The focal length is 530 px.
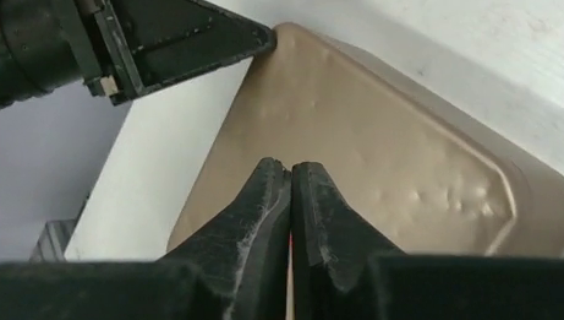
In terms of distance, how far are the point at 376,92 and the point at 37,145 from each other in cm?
47.9

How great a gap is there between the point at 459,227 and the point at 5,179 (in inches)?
21.81

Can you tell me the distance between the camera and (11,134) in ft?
1.903

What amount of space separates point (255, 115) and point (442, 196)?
5.06 inches

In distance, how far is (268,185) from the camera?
0.118m

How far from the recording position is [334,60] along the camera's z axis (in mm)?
266

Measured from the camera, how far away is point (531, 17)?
0.259 metres

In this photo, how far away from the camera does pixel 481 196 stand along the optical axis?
203 mm

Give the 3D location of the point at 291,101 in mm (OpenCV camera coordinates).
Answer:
(5, -32, 285)

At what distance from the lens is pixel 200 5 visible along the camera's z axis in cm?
28.8

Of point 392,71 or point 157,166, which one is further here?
point 157,166

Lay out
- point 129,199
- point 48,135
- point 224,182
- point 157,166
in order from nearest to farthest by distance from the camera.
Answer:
point 224,182, point 157,166, point 129,199, point 48,135

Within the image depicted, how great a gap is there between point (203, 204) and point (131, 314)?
30.6 cm

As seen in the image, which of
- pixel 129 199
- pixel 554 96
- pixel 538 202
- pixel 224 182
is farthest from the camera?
pixel 129 199

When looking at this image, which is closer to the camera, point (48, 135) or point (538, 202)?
point (538, 202)

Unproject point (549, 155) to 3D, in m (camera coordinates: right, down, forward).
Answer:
(0.127, -0.002, 0.248)

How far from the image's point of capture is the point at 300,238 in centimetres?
9.5

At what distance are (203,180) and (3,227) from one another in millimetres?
428

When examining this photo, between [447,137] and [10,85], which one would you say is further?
[10,85]

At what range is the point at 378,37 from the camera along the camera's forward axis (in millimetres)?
329

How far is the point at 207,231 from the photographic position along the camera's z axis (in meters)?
0.094

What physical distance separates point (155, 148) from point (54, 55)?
0.773ft

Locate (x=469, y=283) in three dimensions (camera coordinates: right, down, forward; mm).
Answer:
(11, 7, 33)
